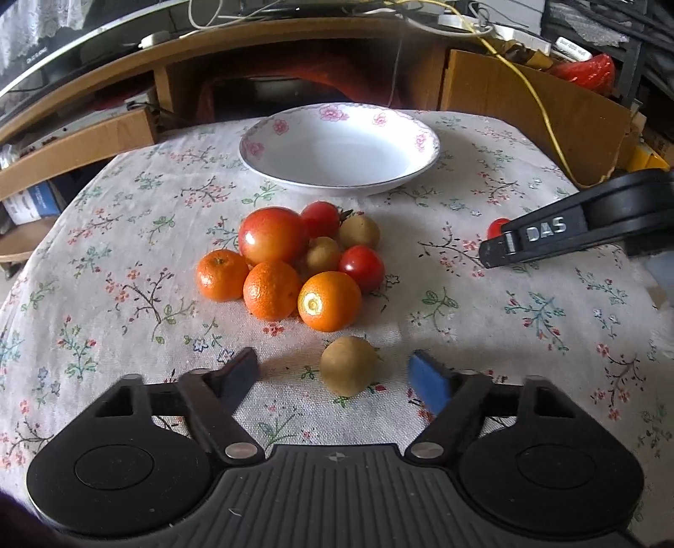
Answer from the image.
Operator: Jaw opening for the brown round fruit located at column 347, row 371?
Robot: I'd put it at 2.9 centimetres.
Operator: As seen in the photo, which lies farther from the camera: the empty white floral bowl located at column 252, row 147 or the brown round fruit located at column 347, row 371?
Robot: It would be the empty white floral bowl.
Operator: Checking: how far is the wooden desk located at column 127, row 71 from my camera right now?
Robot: I'd say 27.0 centimetres.
